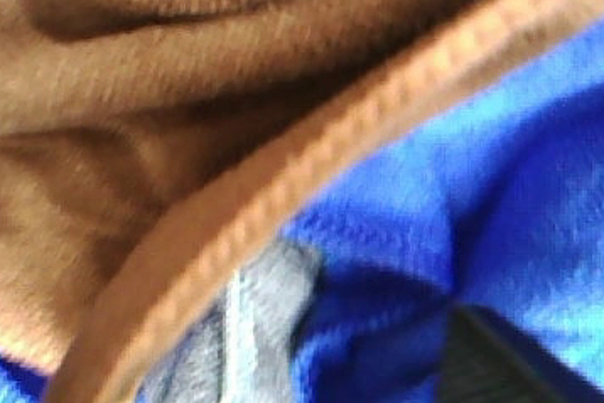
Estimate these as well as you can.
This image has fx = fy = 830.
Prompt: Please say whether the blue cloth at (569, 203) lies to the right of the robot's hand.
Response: Yes.

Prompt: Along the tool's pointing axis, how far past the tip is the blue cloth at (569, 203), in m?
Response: Roughly 0.018m.

